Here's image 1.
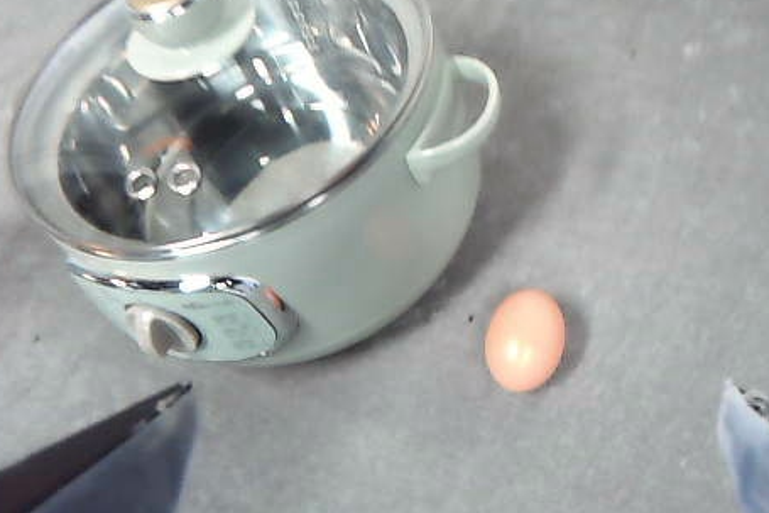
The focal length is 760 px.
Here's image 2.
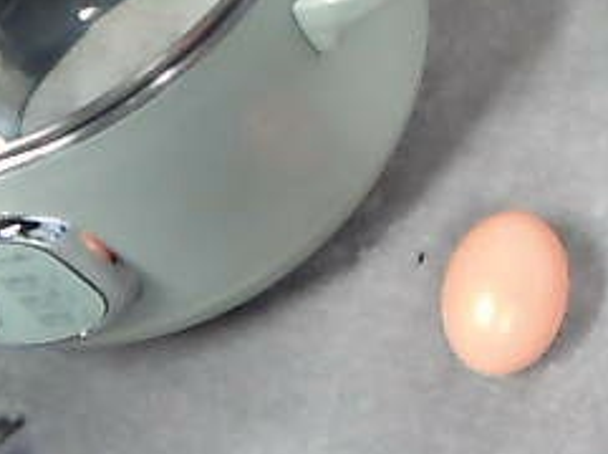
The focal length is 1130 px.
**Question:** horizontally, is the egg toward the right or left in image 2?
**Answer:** right

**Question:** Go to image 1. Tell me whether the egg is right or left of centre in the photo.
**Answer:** right

